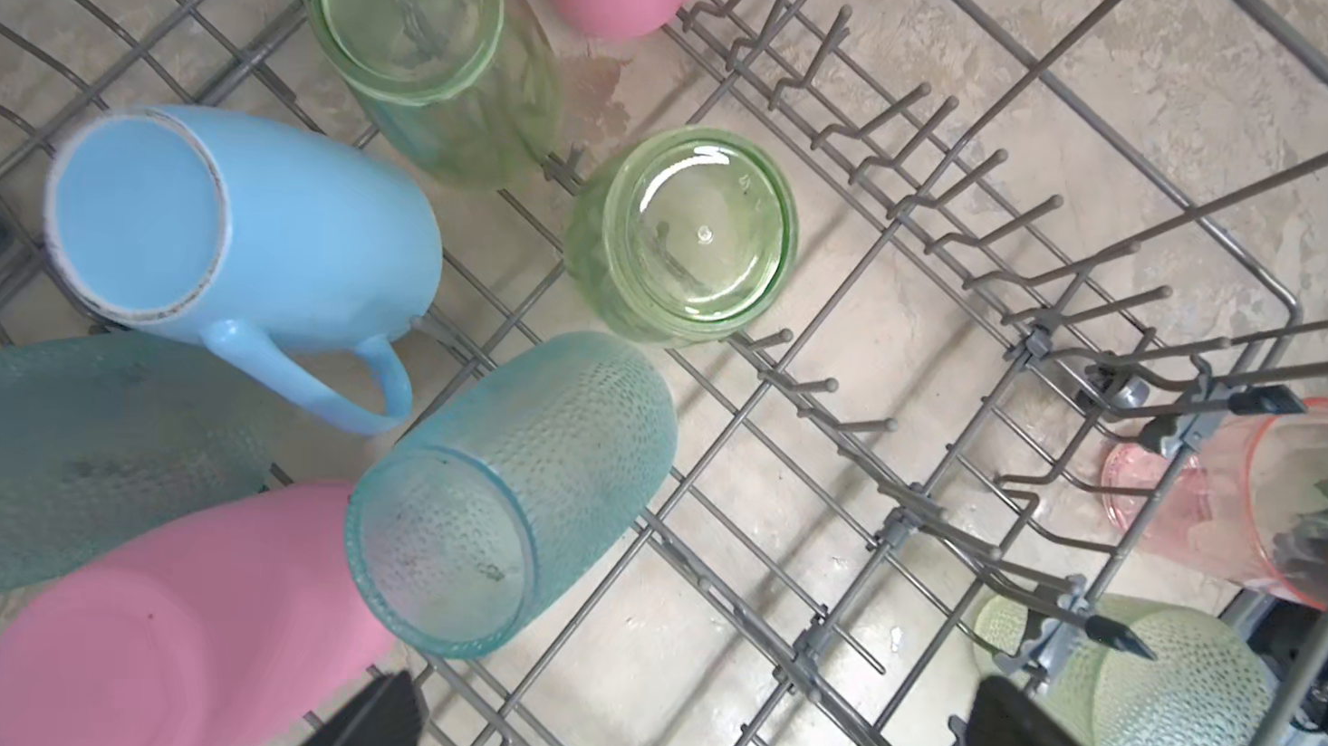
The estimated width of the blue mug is 69 millimeters.
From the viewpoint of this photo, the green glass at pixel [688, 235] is 193 millimeters away.
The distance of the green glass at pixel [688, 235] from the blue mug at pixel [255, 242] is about 129 millimeters.
